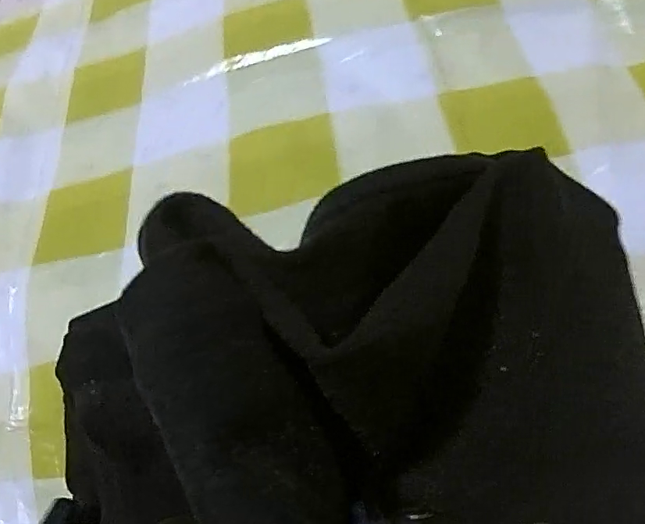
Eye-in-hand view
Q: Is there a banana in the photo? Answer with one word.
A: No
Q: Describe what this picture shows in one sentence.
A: A folded or crumpled piece of black fabric lies on a shiny yellow-green and white checked covering.
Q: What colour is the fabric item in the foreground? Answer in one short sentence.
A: The fabric is black.
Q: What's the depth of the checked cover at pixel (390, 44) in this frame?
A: 0.309 m
